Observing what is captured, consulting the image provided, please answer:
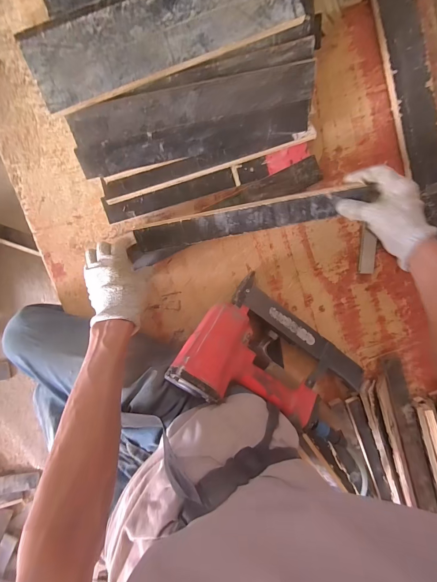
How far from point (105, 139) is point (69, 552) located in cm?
49.2

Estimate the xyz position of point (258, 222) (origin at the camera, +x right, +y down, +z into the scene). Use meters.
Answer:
(0.066, -0.113, 0.485)

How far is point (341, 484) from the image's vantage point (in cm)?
61.6

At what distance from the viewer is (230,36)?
1.318 ft

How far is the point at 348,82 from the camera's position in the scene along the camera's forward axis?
1.709ft

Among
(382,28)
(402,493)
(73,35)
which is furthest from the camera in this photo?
(402,493)

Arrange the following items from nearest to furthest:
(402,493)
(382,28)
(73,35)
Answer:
(73,35) < (382,28) < (402,493)

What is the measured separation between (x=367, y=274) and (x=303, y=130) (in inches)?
11.52

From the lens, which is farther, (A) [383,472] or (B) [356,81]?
(A) [383,472]

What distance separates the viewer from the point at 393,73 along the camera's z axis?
20.02 inches

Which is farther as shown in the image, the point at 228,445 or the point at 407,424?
the point at 407,424

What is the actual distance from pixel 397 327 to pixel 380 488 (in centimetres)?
34.3

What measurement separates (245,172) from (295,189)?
0.091 m

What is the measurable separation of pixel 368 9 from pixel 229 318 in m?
0.573

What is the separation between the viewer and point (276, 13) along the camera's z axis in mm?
401

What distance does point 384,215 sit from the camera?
418 mm

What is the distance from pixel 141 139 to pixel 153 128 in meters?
0.026

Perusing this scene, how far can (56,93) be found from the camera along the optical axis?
1.300ft

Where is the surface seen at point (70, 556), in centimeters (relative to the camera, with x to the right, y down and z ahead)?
(-12.7, 22.8, 25.3)

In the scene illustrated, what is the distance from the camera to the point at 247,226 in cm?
49.0

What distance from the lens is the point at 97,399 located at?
36.0 cm

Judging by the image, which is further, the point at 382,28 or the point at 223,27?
the point at 382,28

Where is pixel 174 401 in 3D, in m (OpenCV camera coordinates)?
(-0.070, 0.176, 0.472)
